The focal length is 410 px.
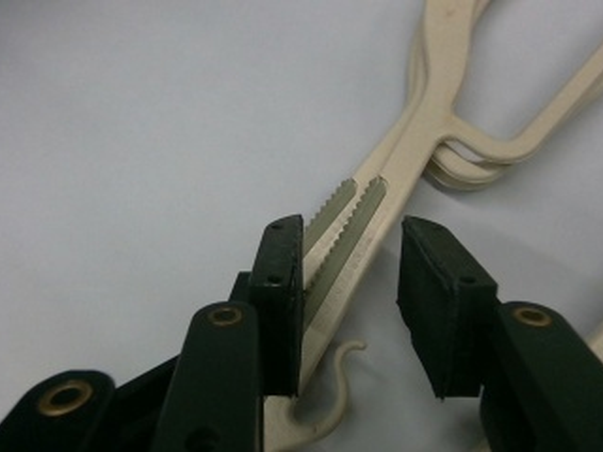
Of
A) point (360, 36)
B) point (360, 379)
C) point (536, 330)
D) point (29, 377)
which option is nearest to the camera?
point (536, 330)

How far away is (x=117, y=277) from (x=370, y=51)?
0.121 meters

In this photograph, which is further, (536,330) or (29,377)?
(29,377)

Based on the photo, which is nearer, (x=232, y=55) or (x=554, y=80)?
(x=554, y=80)

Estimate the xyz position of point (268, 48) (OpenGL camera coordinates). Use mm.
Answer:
(-13, 70, -162)

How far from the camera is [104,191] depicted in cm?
15.4

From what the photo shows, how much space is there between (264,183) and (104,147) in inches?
2.69

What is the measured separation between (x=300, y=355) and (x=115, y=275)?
3.24 inches

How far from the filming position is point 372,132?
13.9 centimetres

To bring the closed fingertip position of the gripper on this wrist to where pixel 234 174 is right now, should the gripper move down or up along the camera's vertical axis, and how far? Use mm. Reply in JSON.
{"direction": "up", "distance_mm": 25}

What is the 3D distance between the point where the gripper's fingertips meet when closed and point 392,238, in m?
0.018

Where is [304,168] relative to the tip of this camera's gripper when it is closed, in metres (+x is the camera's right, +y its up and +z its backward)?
(-0.012, 0.026, -0.028)

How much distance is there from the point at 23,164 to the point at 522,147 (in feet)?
0.597

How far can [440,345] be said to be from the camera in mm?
73

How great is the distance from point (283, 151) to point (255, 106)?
0.024m

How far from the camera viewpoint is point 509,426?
0.196 feet

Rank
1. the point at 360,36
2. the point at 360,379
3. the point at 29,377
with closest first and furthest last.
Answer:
the point at 360,379, the point at 29,377, the point at 360,36

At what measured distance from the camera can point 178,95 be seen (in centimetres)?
16.3

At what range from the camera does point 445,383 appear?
0.232 ft

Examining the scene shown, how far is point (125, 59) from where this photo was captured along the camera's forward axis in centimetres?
17.6

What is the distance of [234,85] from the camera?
15.9 cm

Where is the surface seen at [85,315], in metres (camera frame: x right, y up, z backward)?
(-0.071, -0.029, -0.137)

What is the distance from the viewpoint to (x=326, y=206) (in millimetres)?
104

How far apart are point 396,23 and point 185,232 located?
11.0 centimetres

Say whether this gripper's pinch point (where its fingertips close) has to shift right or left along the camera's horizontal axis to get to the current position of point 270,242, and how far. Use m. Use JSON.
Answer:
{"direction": "left", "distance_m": 0.020}

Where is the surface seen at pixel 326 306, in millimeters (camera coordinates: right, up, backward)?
(6, -18, -93)

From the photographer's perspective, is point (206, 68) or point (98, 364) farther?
point (206, 68)
